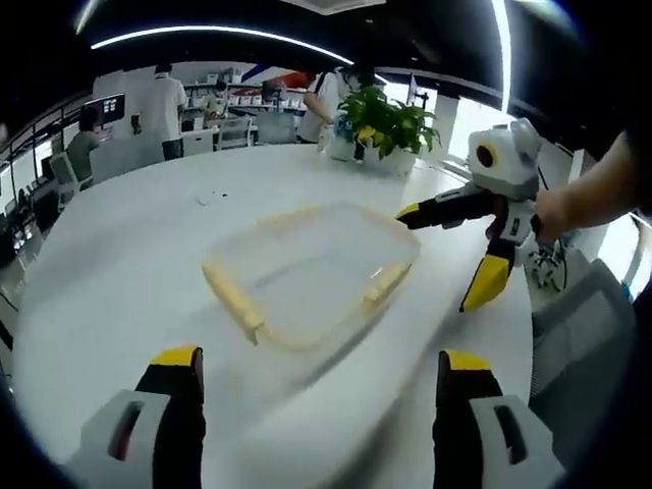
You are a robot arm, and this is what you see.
Operator: Find the real distance, not the image one, between the spot at pixel x=453, y=219 and the potted plant at x=385, y=124. I need it in inches. Number only.
Robot: 21.3
Operator: Kindly provide the distance between the spot at pixel x=175, y=289 and the spot at pixel x=320, y=158. I need it in inches. Number only.
Robot: 29.9
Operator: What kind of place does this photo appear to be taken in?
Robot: It appears to be an indoor office or workshop space.
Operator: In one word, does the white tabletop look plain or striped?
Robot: Plain
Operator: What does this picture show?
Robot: A clear container with pale yellow clips lies on a white table while a person's arm holds a black, white and yellow gripper beside it, with people and a leafy plant in the background.
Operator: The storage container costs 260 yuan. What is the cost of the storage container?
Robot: The storage container costs 260 yuan.
